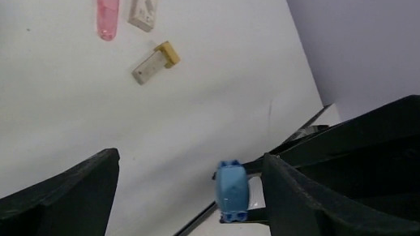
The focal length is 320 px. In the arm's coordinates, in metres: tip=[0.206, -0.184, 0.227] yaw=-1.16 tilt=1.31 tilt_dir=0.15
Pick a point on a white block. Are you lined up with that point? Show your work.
White block: at (143, 7)
Going straight down, the gripper lands at: (35, 190)
Offset right in the image ≈ 0.086 m
Offset up in the image ≈ 0.241 m
Image right, in the arm's axes = (cos(yaw), sin(yaw)) = (cos(-1.16), sin(-1.16)) = (0.399, -0.917)
Image up, in the arm's axes = (-sin(yaw), cos(yaw)) = (0.917, 0.399)
Move = offset right * image right + offset up * image up = 0.086 * (0.399, -0.917) + 0.241 * (0.917, 0.399) = (0.255, 0.017) m
Goal = tip + move = (0.206, -0.184) + (0.255, 0.017) = (0.461, -0.167) m
Distance to move = sqrt(0.255^2 + 0.017^2) = 0.256 m
Lined up (within 0.02 m)? 0.256 >= 0.02, so no
